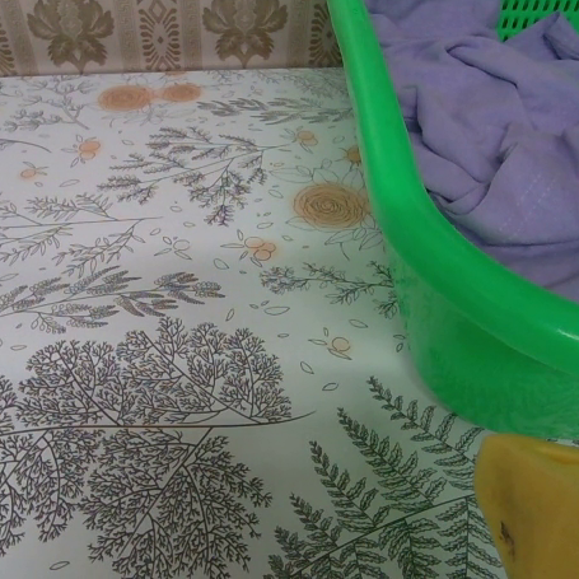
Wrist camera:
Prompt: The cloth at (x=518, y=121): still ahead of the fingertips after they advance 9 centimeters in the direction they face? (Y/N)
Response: Y.

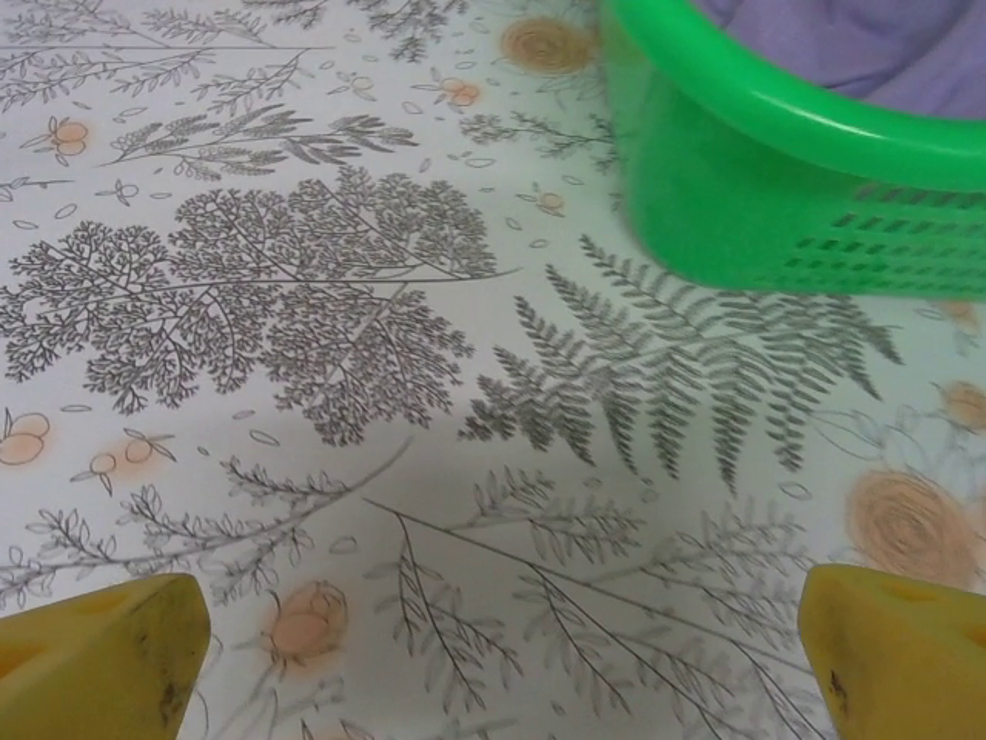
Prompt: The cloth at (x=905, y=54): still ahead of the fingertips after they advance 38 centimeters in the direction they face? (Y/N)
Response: N.

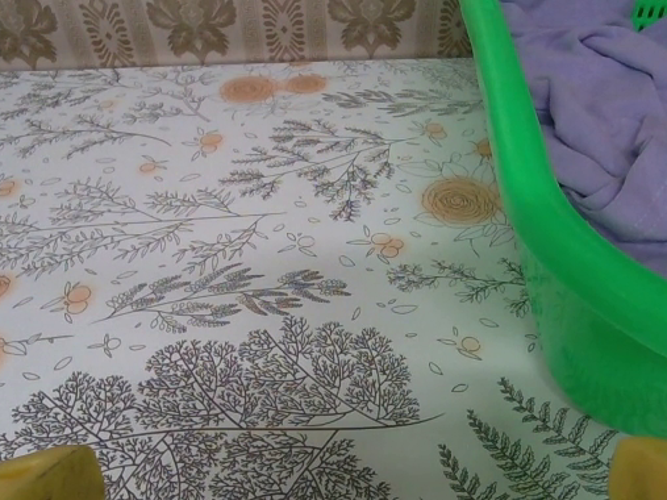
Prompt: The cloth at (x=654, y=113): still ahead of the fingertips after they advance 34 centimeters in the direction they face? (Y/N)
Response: N.

